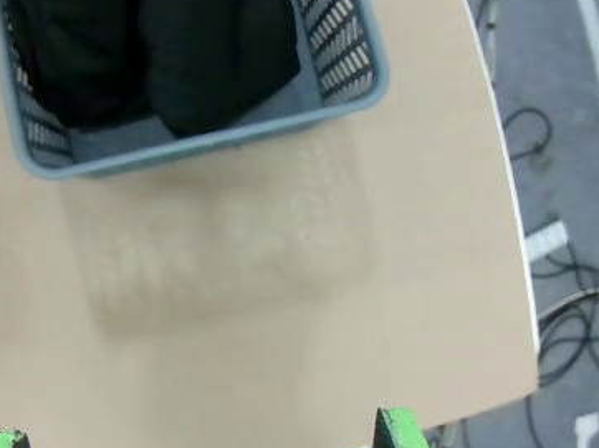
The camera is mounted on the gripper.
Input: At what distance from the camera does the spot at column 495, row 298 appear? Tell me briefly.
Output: 501 mm.
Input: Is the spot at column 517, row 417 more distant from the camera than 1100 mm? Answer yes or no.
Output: yes
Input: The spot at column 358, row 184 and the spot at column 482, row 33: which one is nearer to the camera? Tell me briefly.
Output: The spot at column 358, row 184, by the look of it.
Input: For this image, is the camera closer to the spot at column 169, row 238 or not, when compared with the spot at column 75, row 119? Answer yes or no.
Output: no
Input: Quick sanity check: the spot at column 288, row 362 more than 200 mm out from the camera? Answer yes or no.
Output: yes
